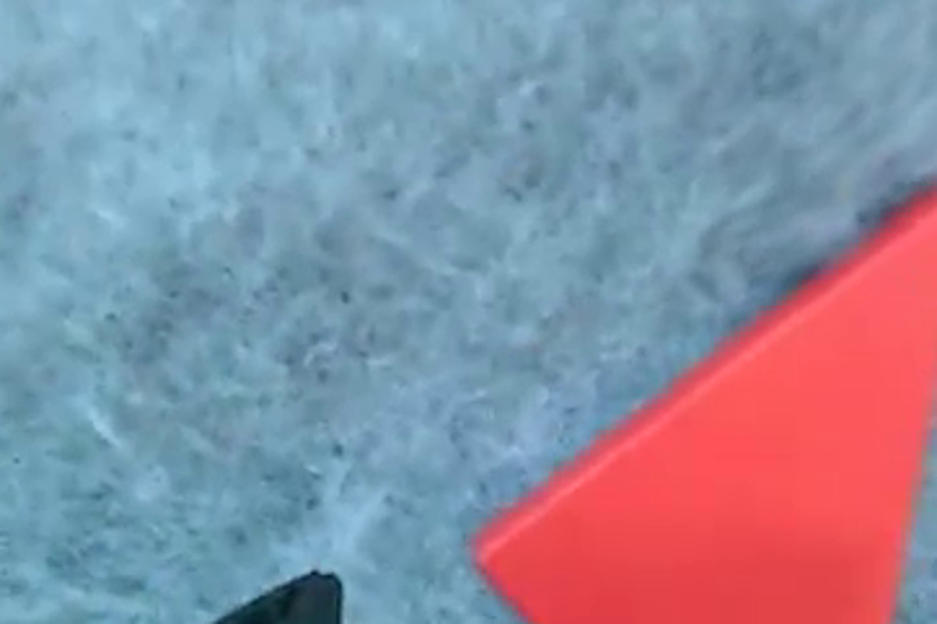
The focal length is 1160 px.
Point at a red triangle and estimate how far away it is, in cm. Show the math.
Pixel: (707, 568)
Endpoints: (543, 488), (901, 559)
Size in pixels = sqrt((901 - 543)^2 + (559 - 488)^2) = 365 px
Real size: about 4.1 cm
Distance from the camera = focal length * real size / size in pixels = 1160 * 4.1 / 365 = 13.0 cm
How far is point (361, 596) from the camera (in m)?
0.152
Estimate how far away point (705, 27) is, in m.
0.126
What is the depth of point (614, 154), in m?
0.131
